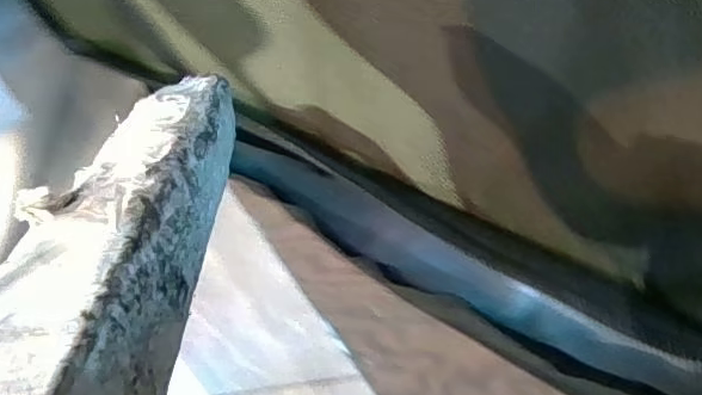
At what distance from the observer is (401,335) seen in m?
0.63

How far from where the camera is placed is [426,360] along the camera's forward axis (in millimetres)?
623

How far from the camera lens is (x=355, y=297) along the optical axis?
656 mm

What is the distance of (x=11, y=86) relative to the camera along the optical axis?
757 mm

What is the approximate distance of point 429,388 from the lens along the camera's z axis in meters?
0.65
